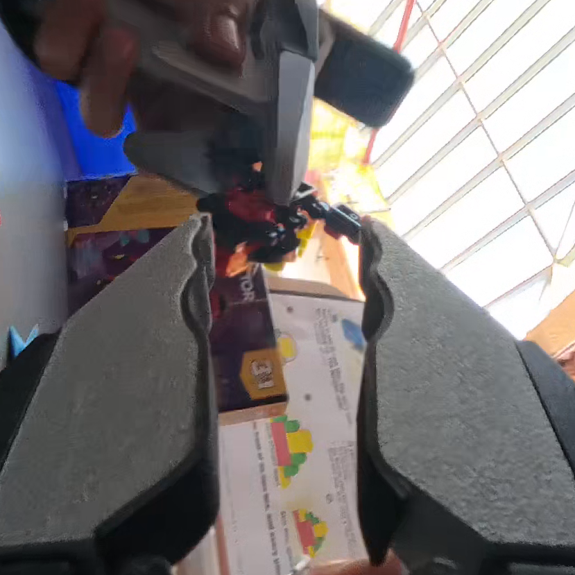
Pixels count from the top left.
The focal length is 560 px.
1. Range to the spot at <149, 354>? In inches, please.
3.5 inches
2. For this image, determine the depth of the spot at <35, 444>. In inches, please.
2.9 inches
3. Which is closest to the camera between the spot at <458, 539> and the spot at <304, 494>?
the spot at <458, 539>
